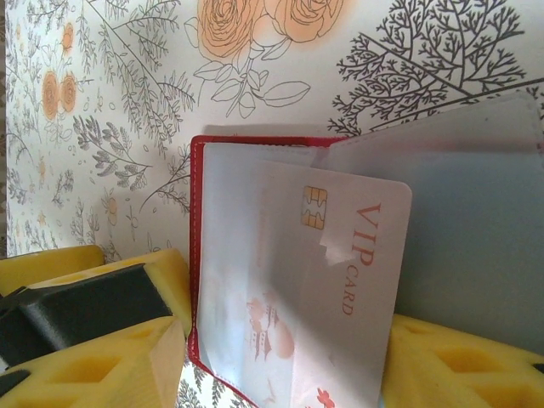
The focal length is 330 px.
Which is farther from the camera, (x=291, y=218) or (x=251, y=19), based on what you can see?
(x=251, y=19)

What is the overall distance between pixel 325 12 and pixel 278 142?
0.04 metres

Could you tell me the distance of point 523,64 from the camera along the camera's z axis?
0.07m

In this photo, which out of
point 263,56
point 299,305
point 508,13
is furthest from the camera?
point 263,56

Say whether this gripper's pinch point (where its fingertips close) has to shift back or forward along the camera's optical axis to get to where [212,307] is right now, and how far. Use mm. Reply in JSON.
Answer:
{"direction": "forward", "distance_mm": 42}

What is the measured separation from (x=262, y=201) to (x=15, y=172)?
0.37m

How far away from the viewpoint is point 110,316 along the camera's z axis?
0.359ft

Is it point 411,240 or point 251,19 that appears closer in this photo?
point 411,240

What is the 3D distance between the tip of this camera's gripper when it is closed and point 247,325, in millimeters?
30

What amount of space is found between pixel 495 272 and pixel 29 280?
0.22 metres

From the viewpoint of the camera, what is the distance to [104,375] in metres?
0.07

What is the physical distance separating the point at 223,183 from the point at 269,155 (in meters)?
0.03

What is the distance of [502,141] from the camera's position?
0.246 ft

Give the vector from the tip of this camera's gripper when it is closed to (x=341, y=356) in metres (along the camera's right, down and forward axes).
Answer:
(0.017, 0.005, -0.005)

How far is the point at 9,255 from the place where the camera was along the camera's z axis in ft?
1.30

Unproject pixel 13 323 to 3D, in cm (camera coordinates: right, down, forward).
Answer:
(-7.5, 3.4, 9.4)

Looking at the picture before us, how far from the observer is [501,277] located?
76mm

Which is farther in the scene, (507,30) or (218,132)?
(218,132)

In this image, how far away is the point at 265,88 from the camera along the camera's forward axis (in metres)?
0.12

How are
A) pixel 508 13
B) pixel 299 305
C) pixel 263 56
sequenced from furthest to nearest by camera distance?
pixel 263 56 → pixel 299 305 → pixel 508 13

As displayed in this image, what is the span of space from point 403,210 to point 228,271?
7.4 cm

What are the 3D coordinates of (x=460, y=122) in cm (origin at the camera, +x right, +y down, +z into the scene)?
(4.6, -2.0, 8.1)

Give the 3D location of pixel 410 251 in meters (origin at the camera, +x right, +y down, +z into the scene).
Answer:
(0.036, 0.013, 0.088)

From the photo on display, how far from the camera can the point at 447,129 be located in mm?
83

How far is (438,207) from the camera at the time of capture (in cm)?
8.4

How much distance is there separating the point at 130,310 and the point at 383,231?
0.295ft

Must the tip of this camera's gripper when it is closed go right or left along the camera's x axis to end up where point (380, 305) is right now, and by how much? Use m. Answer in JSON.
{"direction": "right", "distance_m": 0.024}
